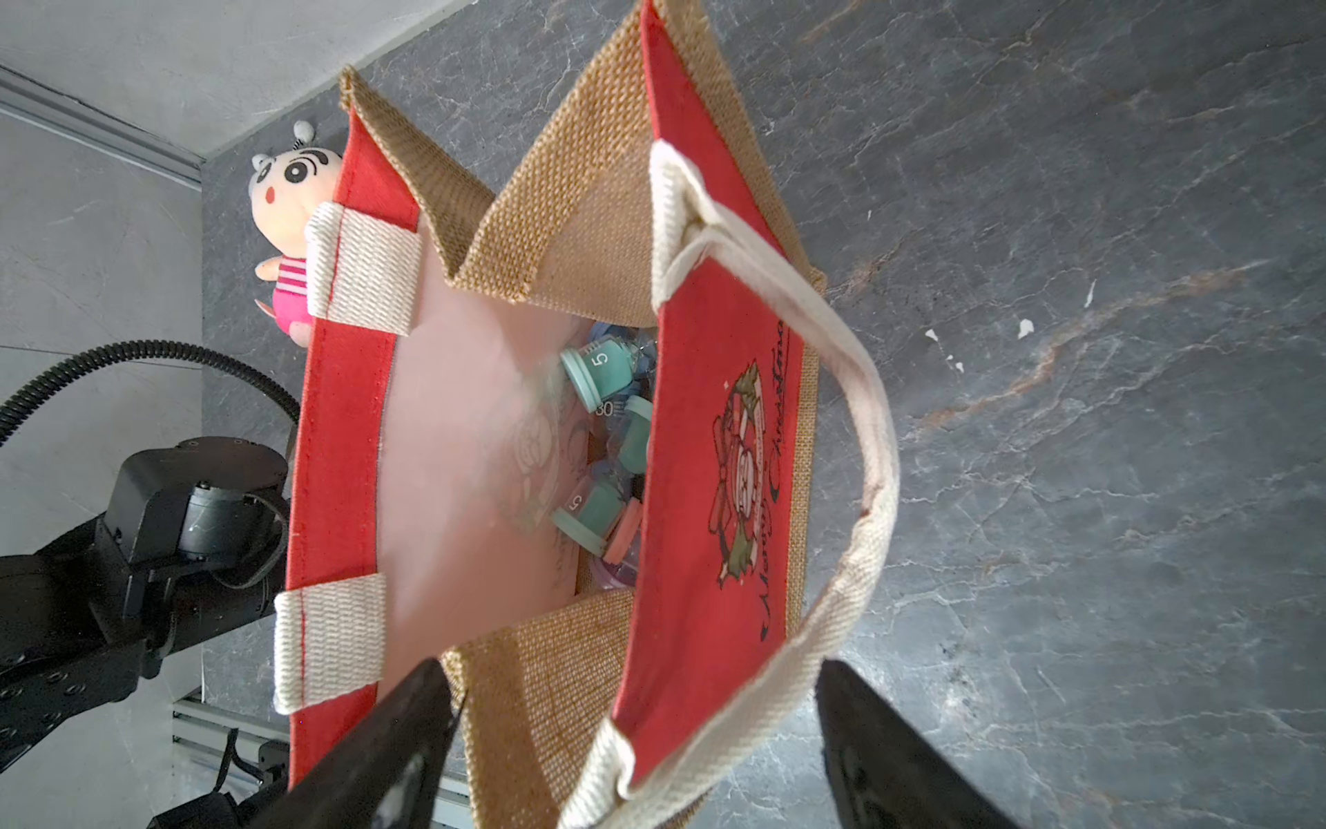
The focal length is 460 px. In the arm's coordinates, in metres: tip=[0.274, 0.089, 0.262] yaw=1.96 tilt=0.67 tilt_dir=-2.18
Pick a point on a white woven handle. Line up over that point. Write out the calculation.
White woven handle: at (697, 229)
Where the gripper would land: (781, 528)
Error right in the image ≈ 0.008 m (measured parallel to the ground, though from here the point appears left of the landing spot)
Error up in the image ≈ 0.093 m
Image right, in the arm's axes = (cos(yaw), sin(yaw)) = (cos(1.96), sin(1.96)) = (-0.379, 0.925)
Image up, in the arm's axes = (-sin(yaw), cos(yaw)) = (-0.925, -0.379)
Move = error right · image right + error up · image up = 0.008 · (-0.379, 0.925) + 0.093 · (-0.925, -0.379) = (-0.089, -0.028) m
New position = tip + move = (0.274, 0.089) + (-0.089, -0.028) = (0.185, 0.061) m
Length of the move = √((-0.089)² + (-0.028)²) = 0.093 m
Already lined up (within 0.02 m)? 0.093 ≥ 0.02, so no
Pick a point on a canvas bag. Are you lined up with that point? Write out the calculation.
Canvas bag: at (605, 191)
Where the gripper would land: (781, 528)
Error right in the image ≈ -0.032 m
Error up in the image ≈ 0.125 m
Image right, in the arm's axes = (cos(yaw), sin(yaw)) = (cos(1.96), sin(1.96)) = (-0.379, 0.925)
Image up, in the arm's axes = (-sin(yaw), cos(yaw)) = (-0.925, -0.379)
Move = error right · image right + error up · image up = -0.032 · (-0.379, 0.925) + 0.125 · (-0.925, -0.379) = (-0.103, -0.077) m
New position = tip + move = (0.274, 0.089) + (-0.103, -0.077) = (0.171, 0.012) m
Length of the move = √((-0.103)² + (-0.077)²) = 0.129 m
Lined up (within 0.02 m)? 0.129 ≥ 0.02, so no
